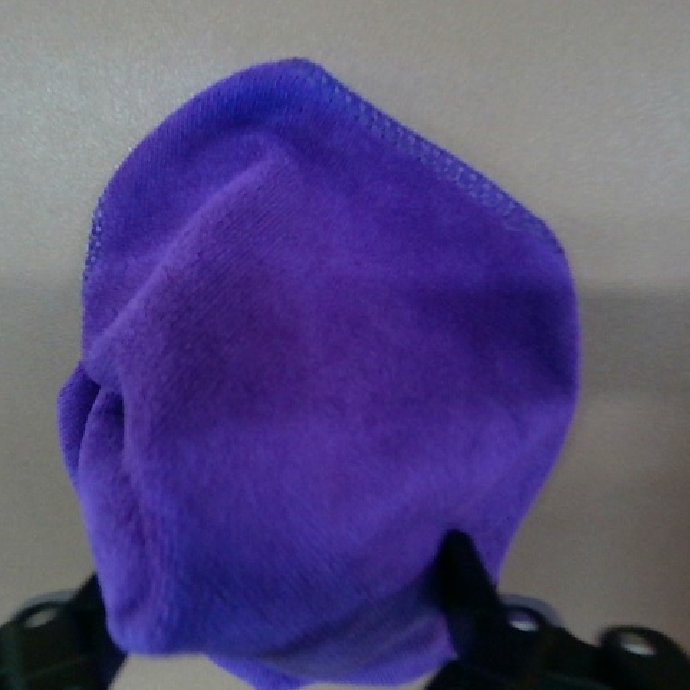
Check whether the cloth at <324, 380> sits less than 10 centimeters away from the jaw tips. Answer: Yes.
